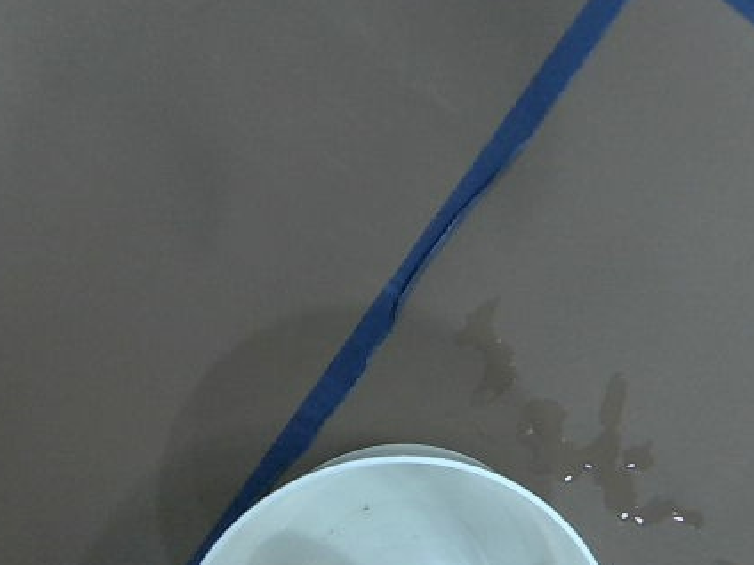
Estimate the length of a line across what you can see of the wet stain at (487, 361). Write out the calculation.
True span ≈ 2.8 cm
Edges: (474, 311), (497, 395)
Span in the image = √((497 - 474)² + (395 - 311)²) = 87 px
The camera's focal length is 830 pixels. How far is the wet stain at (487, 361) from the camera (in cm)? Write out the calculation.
Depth = focal length × true span / span in the image = 830 × 2.8 / 87 = 26.7 cm
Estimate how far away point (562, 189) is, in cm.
25.7
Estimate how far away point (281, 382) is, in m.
0.26
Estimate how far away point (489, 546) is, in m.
0.27
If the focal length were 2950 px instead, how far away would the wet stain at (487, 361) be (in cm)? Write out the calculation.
Depth = focal length × true span / span in the image = 2950 × 2.8 / 87 = 94.9 cm
